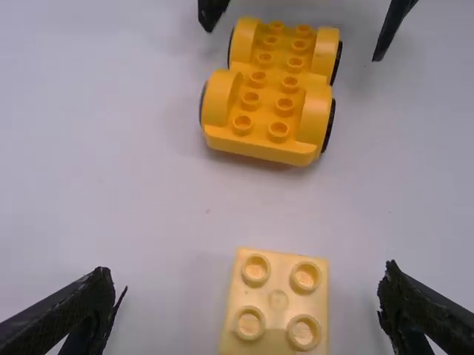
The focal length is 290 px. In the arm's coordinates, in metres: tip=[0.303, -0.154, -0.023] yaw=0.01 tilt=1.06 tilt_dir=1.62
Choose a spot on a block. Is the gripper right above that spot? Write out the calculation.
Block: at (278, 299)
Where the gripper would land: (244, 285)
Error right in the image ~ 0.010 m
Error up in the image ~ -0.005 m
Image right, in the arm's axes = (cos(yaw), sin(yaw)) = (cos(0.01), sin(0.01)) = (1.000, 0.010)
Image up, in the arm's axes = (-sin(yaw), cos(yaw)) = (-0.010, 1.000)
Move = error right * image right + error up * image up = 0.010 * (1.000, 0.010) + (-0.005) * (-0.010, 1.000) = (0.010, -0.005) m
Target = tip + move = (0.303, -0.154) + (0.010, -0.005) = (0.313, -0.159) m
Length of the move = sqrt(0.010**2 + (-0.005)**2) = 0.011 m
Lined up (within 0.02 m)? 0.011 < 0.02, so yes
